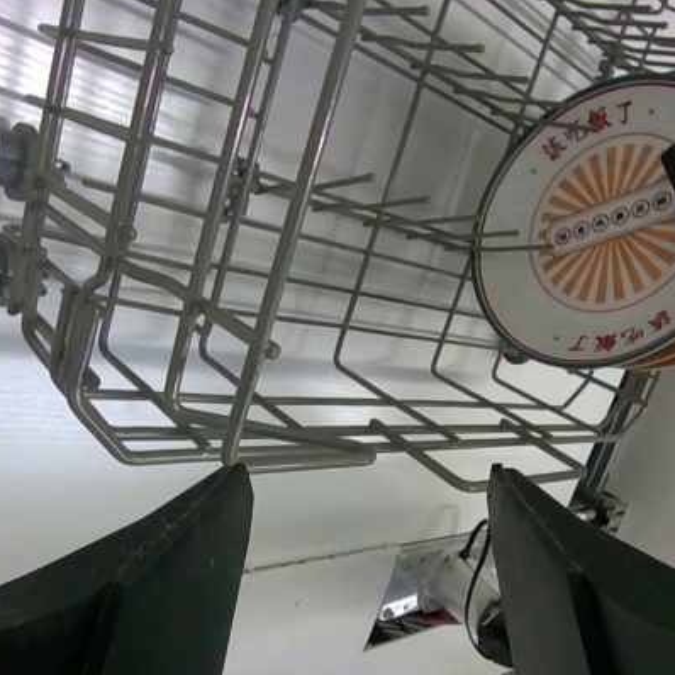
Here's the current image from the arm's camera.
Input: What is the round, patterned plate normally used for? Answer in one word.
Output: Eating
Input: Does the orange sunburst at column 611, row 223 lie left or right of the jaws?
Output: right
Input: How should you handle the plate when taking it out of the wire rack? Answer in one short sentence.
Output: Grip it gently but firmly by the rim and lift it clear of the wires so it doesn't chip.
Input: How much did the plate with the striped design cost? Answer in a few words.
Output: Can't tell from the photo.
